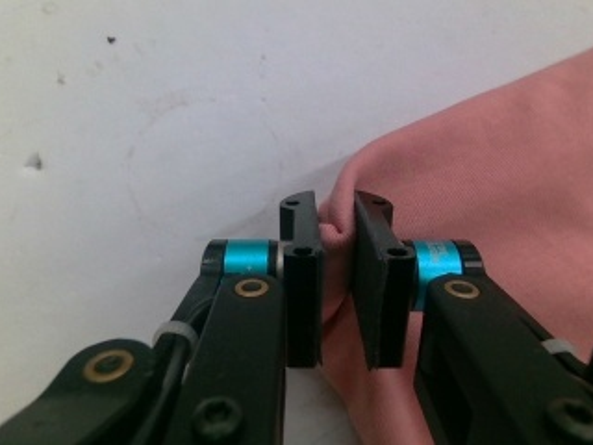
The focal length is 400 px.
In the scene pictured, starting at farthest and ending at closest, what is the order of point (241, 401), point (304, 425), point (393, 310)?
point (304, 425), point (393, 310), point (241, 401)

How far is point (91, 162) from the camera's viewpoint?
0.127 metres

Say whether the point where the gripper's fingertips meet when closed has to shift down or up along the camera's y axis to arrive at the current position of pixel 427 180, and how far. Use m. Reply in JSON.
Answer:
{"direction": "up", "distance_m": 0.019}

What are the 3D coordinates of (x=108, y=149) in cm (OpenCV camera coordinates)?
(-6.1, -2.4, 12.9)

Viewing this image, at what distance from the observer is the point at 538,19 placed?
0.156m

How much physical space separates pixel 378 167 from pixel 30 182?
0.352 feet

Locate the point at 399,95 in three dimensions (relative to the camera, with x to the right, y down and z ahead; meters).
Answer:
(0.036, -0.045, 0.141)

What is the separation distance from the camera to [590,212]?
0.121 metres

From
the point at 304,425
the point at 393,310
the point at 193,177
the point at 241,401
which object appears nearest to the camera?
the point at 241,401

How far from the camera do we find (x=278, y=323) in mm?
64

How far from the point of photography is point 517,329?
0.205ft

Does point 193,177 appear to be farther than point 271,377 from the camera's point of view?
Yes

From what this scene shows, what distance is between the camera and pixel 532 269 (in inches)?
4.49

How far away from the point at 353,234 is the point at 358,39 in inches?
3.43

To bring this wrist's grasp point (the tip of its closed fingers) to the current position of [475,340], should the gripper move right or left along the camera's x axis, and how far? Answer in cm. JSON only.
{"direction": "right", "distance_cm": 1.7}

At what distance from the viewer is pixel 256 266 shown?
84 mm

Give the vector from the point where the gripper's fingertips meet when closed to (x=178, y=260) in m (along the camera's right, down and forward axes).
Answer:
(-0.045, 0.005, 0.006)

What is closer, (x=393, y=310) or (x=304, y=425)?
(x=393, y=310)

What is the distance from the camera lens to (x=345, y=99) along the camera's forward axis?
139 millimetres

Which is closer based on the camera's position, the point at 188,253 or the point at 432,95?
the point at 188,253

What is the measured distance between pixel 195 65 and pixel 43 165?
60 mm

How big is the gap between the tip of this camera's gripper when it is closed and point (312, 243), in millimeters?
32

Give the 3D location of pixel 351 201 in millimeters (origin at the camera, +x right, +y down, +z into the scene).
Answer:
(14, -6, 104)

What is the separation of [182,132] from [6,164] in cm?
5.6

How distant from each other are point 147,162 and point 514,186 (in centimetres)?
11.3

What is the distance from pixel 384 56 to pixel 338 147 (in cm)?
4.2

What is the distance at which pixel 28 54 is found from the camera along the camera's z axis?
0.461 feet
